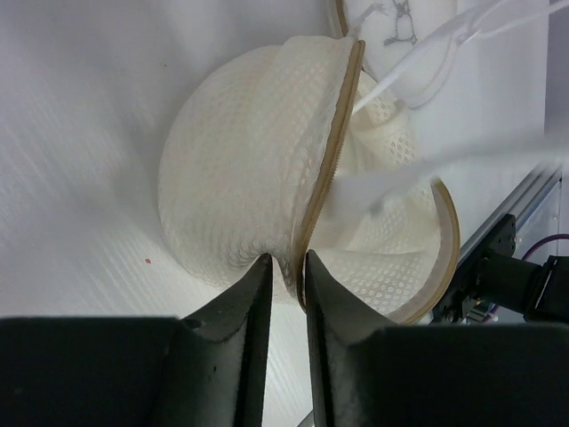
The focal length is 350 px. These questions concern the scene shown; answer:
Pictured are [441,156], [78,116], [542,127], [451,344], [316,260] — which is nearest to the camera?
[451,344]

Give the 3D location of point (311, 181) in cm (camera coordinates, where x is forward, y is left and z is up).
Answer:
(12.8, -0.8, 1.2)

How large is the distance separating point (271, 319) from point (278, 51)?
17.9 cm

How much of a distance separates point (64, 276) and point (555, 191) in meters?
0.718

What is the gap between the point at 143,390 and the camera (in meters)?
0.031

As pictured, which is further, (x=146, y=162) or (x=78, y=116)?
(x=146, y=162)

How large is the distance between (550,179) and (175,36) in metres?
0.636

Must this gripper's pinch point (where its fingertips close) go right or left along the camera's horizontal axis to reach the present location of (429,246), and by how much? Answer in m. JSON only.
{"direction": "right", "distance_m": 0.082}

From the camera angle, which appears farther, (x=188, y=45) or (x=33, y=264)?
(x=188, y=45)

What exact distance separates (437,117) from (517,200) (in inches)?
10.47

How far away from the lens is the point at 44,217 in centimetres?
15.5

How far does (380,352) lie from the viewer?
33mm

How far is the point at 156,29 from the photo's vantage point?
0.167 meters

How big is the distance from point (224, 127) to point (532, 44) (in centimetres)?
46.6

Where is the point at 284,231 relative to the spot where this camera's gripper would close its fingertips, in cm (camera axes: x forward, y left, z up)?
(-1.7, 0.0, 1.2)

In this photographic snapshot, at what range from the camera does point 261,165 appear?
0.138 m

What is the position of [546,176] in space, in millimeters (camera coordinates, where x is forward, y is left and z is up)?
(557, -416, 62)

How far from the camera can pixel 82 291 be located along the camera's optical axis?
0.171 meters

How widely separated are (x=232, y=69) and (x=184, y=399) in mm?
156

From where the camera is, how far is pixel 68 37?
0.147 m

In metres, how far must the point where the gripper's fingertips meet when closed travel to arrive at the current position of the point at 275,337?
0.133

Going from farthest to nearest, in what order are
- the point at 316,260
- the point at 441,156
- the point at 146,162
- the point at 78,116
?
the point at 441,156
the point at 146,162
the point at 78,116
the point at 316,260

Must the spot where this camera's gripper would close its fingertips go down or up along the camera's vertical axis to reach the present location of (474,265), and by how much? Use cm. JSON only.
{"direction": "down", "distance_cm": 4.4}

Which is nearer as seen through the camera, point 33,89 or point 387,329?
point 387,329

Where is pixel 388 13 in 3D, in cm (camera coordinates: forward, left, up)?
(26.2, -7.5, 15.3)

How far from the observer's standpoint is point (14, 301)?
15.5cm

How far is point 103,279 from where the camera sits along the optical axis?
0.176 metres
